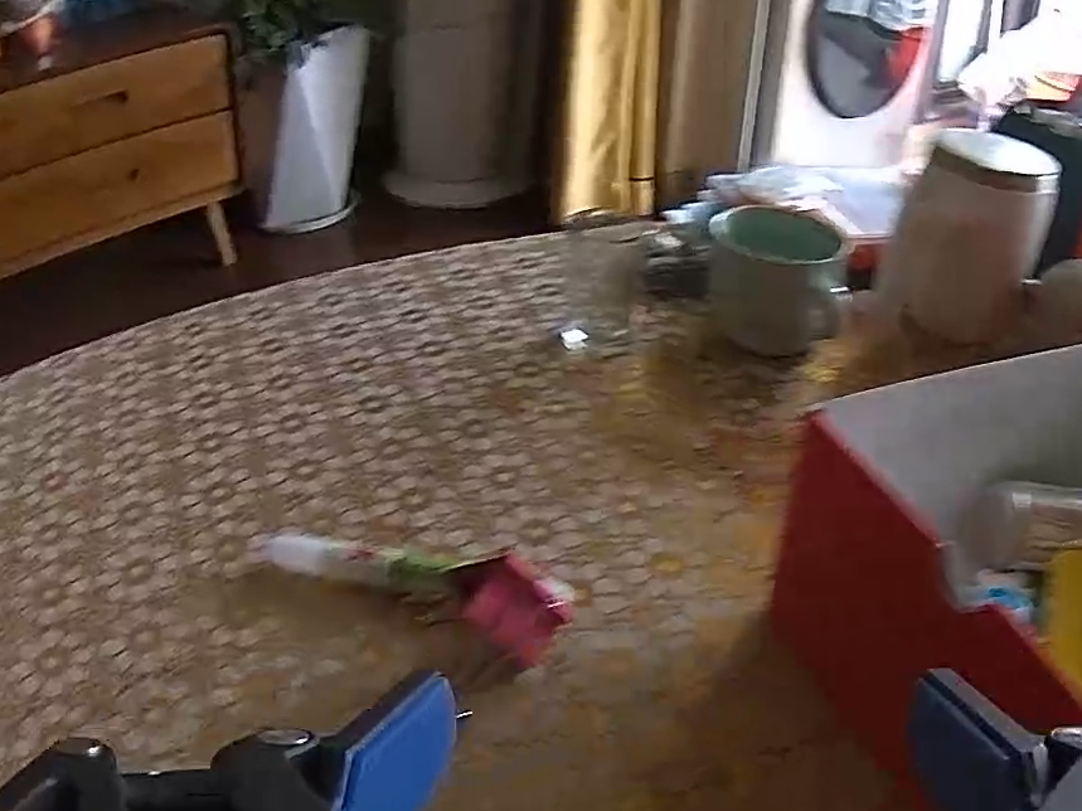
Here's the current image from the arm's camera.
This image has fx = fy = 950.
Prompt: Suppose a robot drags the green mug at column 774, row 266 a little to the left. Relative to the image, is that toward the centre or away from the centre?
Response: toward the centre

Prompt: Suppose a straight sweep across the picture passes the green mug at column 774, row 266 and then the white jar at column 984, row 198. Does it end on the left or right side?
Response: right

Prompt: Looking at this photo's reflection in a mirror, which side of the picture is the white jar at column 984, row 198 on, right or left?
Response: left

